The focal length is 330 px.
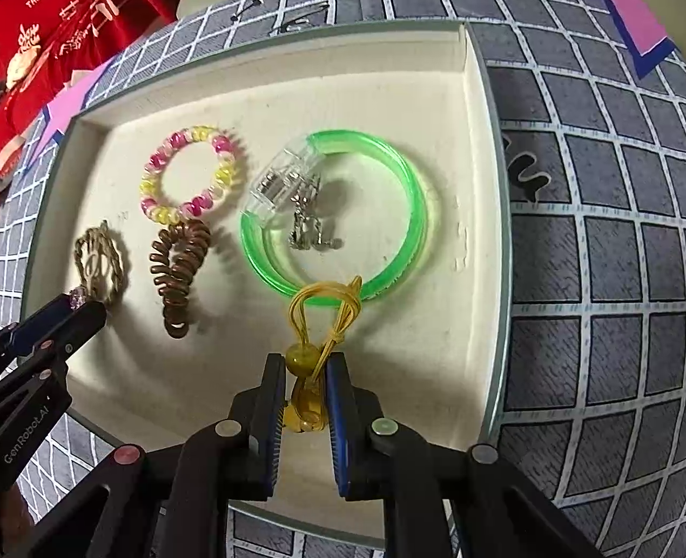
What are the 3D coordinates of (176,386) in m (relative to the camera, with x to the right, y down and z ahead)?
(-0.084, 0.056, 0.149)

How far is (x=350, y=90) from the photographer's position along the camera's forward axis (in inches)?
6.09

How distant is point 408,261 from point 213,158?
0.400 feet

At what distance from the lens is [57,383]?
0.317ft

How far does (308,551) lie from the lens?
4.79 inches

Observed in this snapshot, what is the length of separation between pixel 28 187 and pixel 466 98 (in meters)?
0.445

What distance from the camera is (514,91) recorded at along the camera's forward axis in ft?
0.446

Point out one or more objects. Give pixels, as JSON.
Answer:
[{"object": "green bangle", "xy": [398, 214]}, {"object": "yellow hair tie", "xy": [325, 323]}, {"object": "grey checked tablecloth", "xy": [636, 247]}]

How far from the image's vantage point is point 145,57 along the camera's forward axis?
22.4 centimetres

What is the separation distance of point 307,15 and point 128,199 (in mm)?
176

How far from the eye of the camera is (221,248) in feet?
0.507

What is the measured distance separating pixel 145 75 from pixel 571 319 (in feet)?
1.128

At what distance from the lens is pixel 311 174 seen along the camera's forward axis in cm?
14.0

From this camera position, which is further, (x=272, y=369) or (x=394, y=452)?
(x=272, y=369)

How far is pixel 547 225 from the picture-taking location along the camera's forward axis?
0.407 feet

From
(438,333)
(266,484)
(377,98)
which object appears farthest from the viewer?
(377,98)

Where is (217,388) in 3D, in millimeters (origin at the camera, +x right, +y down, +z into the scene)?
(-58, 52, 144)

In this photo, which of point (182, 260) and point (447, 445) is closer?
point (447, 445)
